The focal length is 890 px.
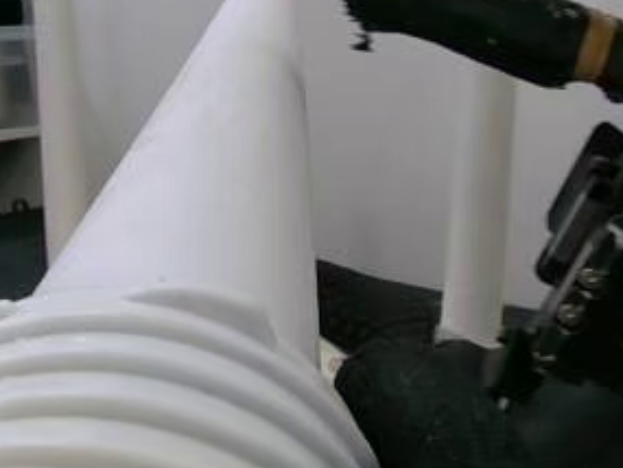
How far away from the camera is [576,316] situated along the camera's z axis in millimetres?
224

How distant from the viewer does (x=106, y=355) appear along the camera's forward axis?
0.257 feet

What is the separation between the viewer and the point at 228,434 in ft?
0.244

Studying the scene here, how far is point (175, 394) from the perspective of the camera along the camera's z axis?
7.6 centimetres

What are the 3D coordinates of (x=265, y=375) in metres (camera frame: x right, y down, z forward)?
(-0.004, 0.013, 0.078)

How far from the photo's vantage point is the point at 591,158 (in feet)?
0.852

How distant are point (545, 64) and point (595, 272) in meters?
0.063

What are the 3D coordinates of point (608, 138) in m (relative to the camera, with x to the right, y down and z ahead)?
(0.083, -0.026, 0.257)

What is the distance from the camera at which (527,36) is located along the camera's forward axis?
249mm

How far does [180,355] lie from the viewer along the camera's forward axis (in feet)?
0.258

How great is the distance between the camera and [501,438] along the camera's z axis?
0.253 feet

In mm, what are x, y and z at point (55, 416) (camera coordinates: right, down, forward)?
(-22, 16, 75)

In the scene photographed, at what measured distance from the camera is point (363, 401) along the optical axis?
91 millimetres
